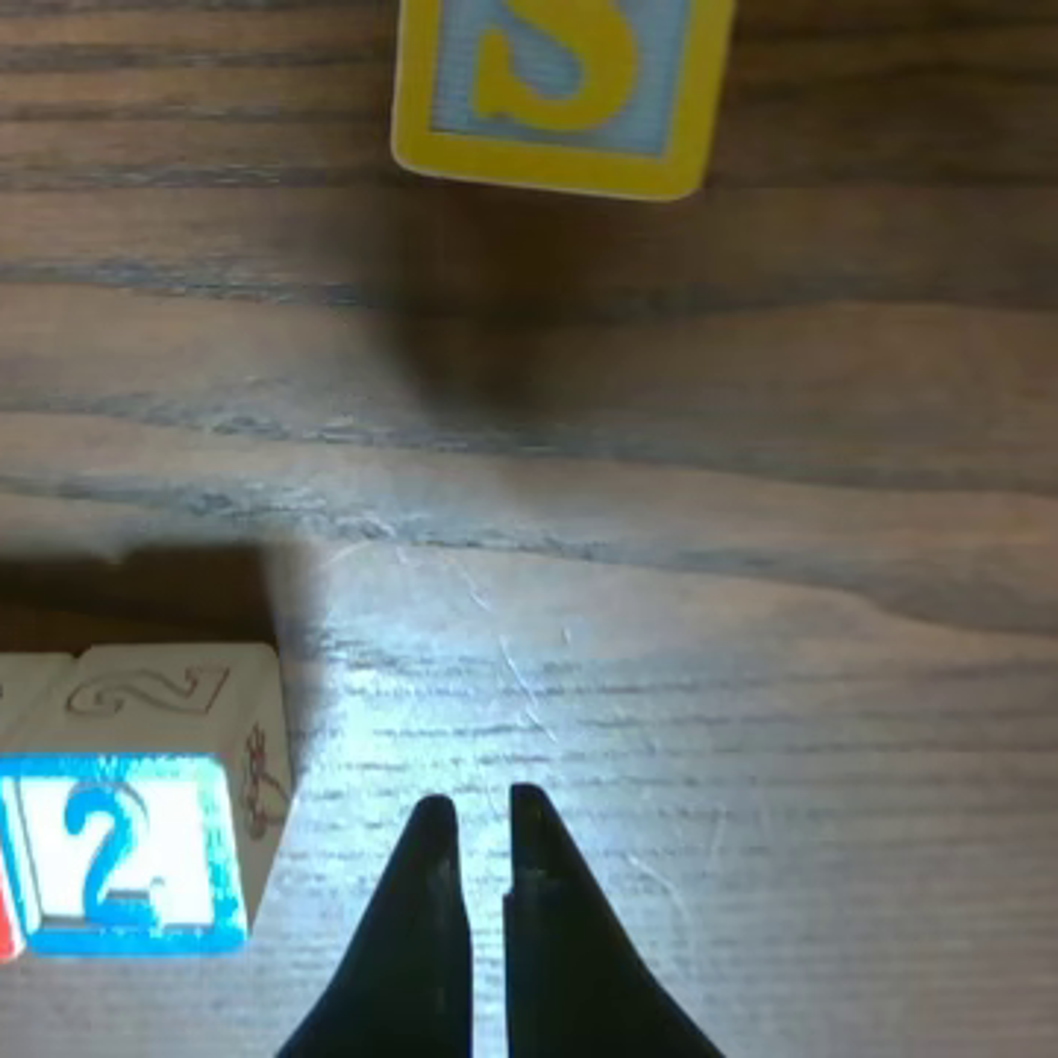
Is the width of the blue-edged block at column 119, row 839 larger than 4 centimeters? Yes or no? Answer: no
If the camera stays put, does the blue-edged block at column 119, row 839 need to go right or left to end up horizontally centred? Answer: right
